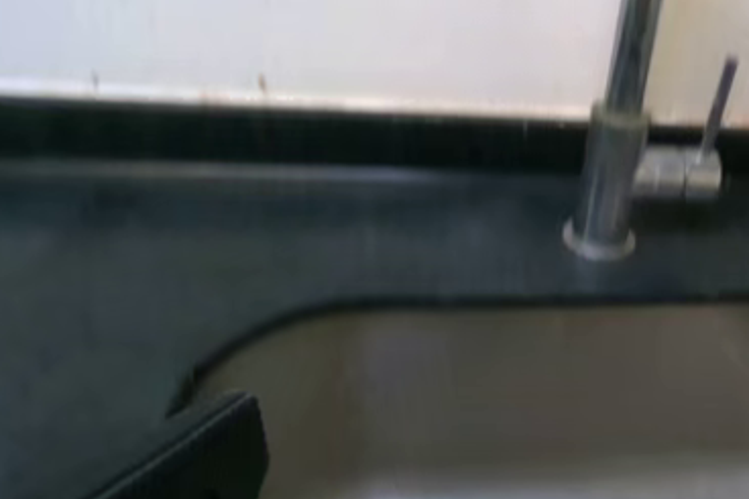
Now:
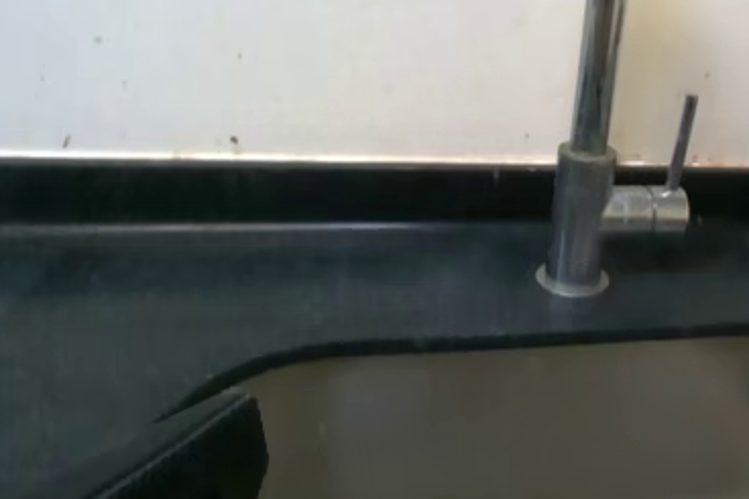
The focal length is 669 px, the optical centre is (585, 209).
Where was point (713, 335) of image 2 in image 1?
[737, 302]
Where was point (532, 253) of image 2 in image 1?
[559, 209]
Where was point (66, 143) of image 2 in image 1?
[94, 79]
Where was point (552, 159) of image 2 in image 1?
[583, 117]
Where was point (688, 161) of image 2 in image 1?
[724, 123]
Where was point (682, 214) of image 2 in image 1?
[714, 181]
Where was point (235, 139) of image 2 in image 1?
[263, 82]
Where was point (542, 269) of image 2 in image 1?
[569, 228]
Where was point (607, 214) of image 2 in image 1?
[638, 179]
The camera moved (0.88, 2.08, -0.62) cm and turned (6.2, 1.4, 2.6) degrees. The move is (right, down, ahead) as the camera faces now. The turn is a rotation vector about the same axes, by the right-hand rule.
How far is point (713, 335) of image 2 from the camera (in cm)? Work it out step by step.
In image 1: (737, 302)
Lens distortion: small
With the camera's turn undone = (737, 302) rotated by (-6.2, -1.4, -2.6) degrees = (729, 370)
Disparity in y = 370 - 335 = 35 px
Pixels from centre = 370 - 209 = 161 px
Depth = (focal length * move down - pixels from centre * move ahead) / disparity = (669 * 2.08 - 161 * (-0.62)) / 35 = (1391.52 - (-99.82)) / 35 = 1491.34 / 35 = 42.6 cm
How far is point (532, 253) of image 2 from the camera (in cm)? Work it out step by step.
In image 1: (559, 209)
Lens distortion: small
With the camera's turn undone = (559, 209) rotated by (-6.2, -1.4, -2.6) degrees = (544, 283)
Disparity in y = 283 - 253 = 30 px
Pixels from centre = 283 - 209 = 74 px
Depth = (focal length * move down - pixels from centre * move ahead) / disparity = (669 * 2.08 - 74 * (-0.62)) / 30 = (1391.52 - (-45.88)) / 30 = 1437.4 / 30 = 47.9 cm
